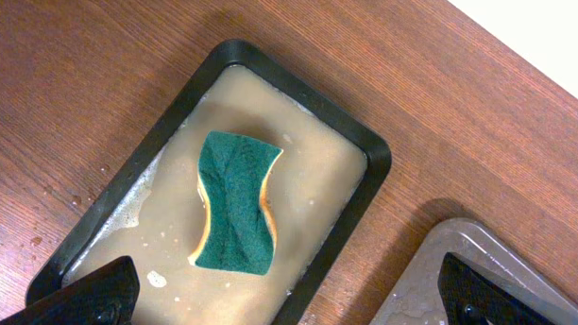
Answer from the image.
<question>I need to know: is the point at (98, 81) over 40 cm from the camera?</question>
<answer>Nope.</answer>
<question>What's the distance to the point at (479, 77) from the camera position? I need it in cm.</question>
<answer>35.2 cm.</answer>
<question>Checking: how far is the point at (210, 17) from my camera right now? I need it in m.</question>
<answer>0.308 m.</answer>
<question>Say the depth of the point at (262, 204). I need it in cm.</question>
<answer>26.3 cm.</answer>
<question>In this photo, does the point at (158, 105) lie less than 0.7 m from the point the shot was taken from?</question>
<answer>Yep.</answer>
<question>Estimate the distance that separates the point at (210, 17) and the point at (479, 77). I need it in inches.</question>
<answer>12.1 in.</answer>
